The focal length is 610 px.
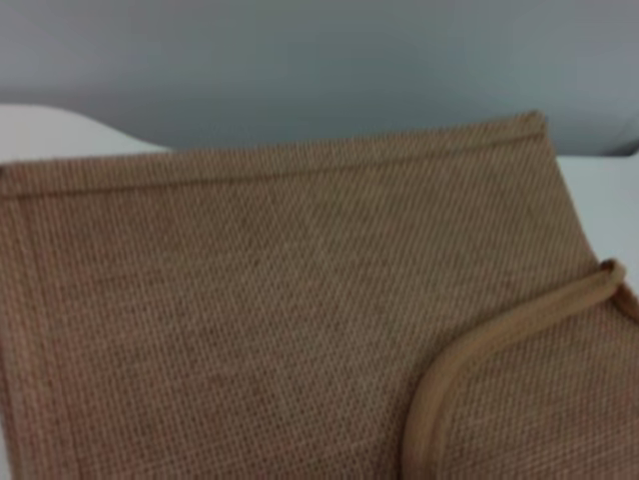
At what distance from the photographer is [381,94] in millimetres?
379

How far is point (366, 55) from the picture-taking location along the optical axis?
0.35 meters

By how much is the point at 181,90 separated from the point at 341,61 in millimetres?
92

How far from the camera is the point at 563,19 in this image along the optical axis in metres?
0.36

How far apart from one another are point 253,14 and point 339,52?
5.7cm

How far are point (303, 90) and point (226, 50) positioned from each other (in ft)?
0.18

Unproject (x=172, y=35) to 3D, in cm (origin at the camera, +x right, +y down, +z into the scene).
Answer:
(-7.1, -10.4, 30.9)

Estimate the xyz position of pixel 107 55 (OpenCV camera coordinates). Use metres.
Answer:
(-0.104, -0.095, 0.311)

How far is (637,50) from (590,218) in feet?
0.37

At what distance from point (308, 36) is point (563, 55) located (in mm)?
170

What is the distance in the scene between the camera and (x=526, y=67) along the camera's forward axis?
0.39 metres

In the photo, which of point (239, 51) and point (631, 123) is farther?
point (631, 123)

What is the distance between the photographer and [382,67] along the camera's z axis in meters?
0.36

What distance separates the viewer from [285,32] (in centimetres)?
32.2

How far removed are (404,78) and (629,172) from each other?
0.22 m

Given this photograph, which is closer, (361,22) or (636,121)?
(361,22)

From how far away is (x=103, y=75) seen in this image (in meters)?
0.32

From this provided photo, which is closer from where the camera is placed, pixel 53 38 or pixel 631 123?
pixel 53 38

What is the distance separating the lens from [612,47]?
0.39 meters

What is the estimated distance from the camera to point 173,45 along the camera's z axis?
314 millimetres

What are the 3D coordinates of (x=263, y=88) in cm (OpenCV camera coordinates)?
(-2.9, -8.9, 35.3)
